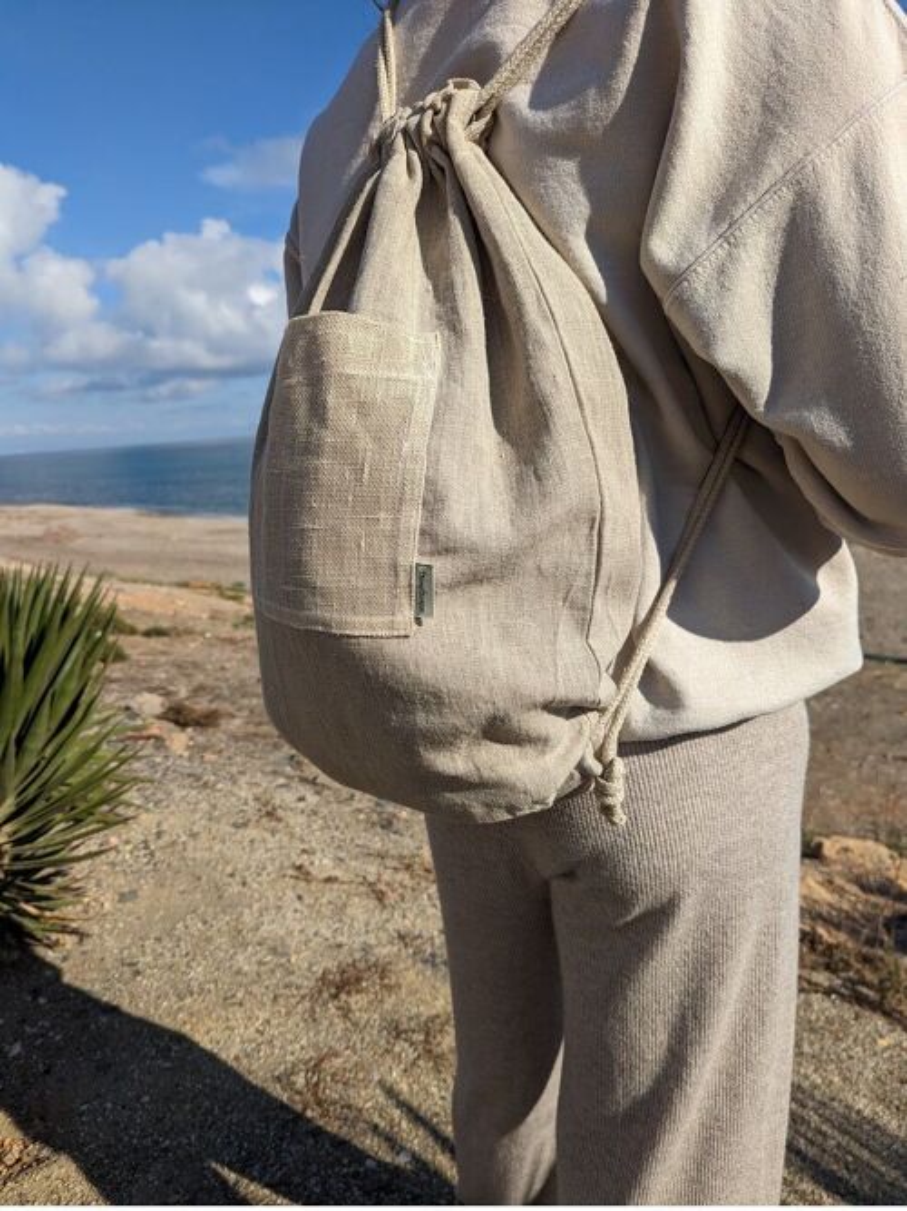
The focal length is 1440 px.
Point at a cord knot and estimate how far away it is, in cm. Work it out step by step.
Location: (612, 790)
Edge pixels: (610, 758), (614, 823)
Size in the image = √((614 - 610)² + (823 - 758)²) = 65 px
Physical size ≈ 3.8 cm
Distance from the camera = focal length × physical size / size in the image = 1440 × 3.8 / 65 = 84.2 cm
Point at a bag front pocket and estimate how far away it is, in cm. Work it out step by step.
Location: (343, 474)
Edge pixels: (329, 630), (358, 315)
Size in the image = √((358 - 329)² + (630 - 315)²) = 316 px
Physical size ≈ 17.1 cm
Distance from the camera = focal length × physical size / size in the image = 1440 × 17.1 / 316 = 77.9 cm
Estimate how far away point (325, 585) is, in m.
0.784
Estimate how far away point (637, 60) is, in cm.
77.8
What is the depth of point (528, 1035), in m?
1.106
